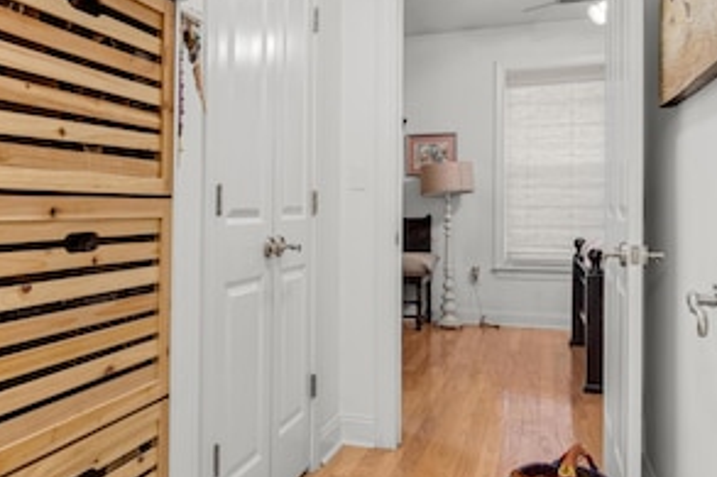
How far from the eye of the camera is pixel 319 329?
307 cm

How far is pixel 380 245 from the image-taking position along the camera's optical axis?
10.9 ft

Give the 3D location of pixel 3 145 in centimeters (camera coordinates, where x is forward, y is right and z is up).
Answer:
(83, -43, 11)

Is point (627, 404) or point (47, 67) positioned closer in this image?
point (47, 67)

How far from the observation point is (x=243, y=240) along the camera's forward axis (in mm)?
2276

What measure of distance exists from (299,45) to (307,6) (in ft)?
0.69

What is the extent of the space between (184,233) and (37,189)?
0.95 meters

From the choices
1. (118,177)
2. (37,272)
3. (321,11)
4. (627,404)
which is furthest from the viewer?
(321,11)

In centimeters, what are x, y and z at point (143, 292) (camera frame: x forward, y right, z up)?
(117, -35, -9)

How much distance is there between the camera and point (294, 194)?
2.77 m

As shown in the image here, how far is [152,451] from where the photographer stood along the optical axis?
121 centimetres

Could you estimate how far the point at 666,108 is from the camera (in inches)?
99.2

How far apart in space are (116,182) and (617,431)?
1.99 m

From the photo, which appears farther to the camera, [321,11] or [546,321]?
[546,321]

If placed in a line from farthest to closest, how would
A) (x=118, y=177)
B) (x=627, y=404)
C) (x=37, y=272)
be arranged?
(x=627, y=404) > (x=118, y=177) > (x=37, y=272)

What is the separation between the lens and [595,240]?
655 cm

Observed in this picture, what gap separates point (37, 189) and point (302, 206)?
1966 millimetres

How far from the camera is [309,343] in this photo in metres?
2.94

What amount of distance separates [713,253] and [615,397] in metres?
0.88

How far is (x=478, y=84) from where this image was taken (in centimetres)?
682

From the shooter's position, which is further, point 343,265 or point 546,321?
point 546,321

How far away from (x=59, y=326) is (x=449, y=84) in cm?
624

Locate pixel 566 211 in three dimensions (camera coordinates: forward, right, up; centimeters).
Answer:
(674, 173, 23)
